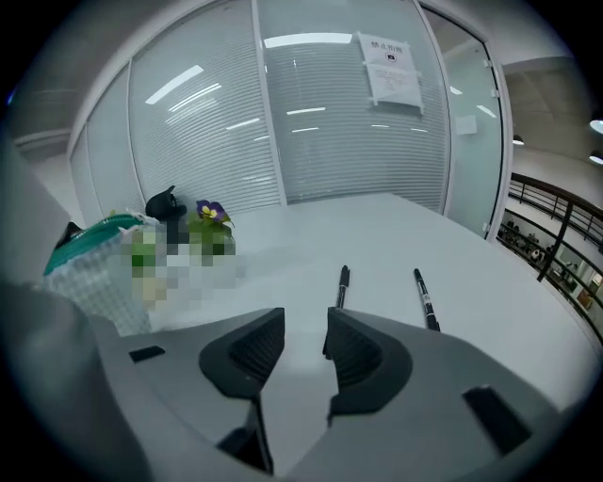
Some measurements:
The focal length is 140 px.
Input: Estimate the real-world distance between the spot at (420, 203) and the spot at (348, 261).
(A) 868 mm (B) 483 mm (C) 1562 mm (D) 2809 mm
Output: A
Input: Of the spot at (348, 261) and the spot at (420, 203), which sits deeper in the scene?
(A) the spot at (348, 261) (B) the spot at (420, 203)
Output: B
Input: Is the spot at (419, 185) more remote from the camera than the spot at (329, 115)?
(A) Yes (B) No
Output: A
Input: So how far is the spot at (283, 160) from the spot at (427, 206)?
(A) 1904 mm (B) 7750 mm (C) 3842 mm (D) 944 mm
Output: D
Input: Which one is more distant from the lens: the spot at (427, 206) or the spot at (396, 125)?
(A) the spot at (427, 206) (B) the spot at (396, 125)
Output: A
